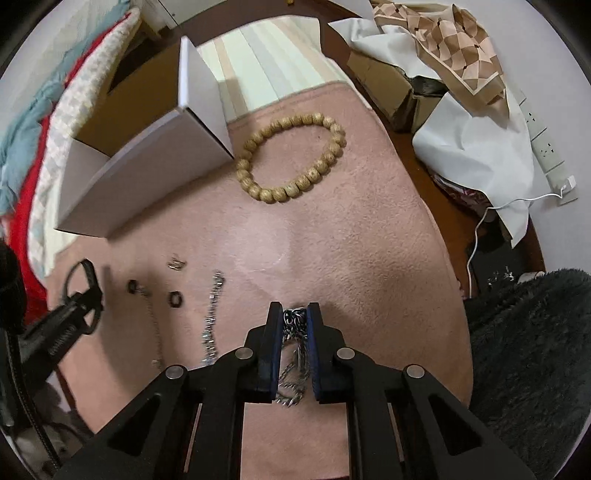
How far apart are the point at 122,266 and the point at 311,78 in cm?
25.4

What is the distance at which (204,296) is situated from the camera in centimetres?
15.7

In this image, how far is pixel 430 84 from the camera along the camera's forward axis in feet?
1.240

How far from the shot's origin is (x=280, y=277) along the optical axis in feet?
0.485

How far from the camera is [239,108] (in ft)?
0.563

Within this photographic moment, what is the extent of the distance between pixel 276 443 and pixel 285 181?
20.5 cm

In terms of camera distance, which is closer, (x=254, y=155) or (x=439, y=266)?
(x=439, y=266)

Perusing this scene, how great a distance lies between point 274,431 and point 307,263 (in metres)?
0.137

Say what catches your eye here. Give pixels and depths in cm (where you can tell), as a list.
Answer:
- pink blanket [351, 258]: 14.1 cm
- wooden bead bracelet [291, 157]
- silver chain [293, 321]

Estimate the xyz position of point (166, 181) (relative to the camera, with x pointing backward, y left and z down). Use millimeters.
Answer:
(-153, 100, -55)

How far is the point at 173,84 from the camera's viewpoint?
16.0cm

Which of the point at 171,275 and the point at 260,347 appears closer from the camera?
the point at 260,347

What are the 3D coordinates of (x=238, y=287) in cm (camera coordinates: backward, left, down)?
(-15.3, 3.8, 2.5)

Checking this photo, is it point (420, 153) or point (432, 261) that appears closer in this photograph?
point (432, 261)

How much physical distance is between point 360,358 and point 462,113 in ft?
1.947

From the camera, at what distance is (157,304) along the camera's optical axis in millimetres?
165

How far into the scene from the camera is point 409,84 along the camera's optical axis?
0.381 m

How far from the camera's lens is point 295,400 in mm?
136
